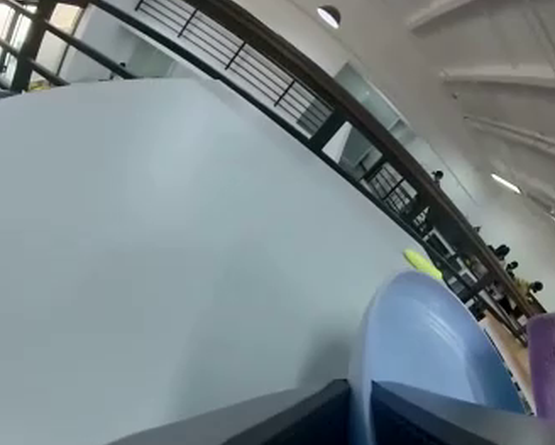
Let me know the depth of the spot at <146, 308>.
15.9 centimeters

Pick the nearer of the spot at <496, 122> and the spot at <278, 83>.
the spot at <496, 122>

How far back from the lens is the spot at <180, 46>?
83.7 centimeters

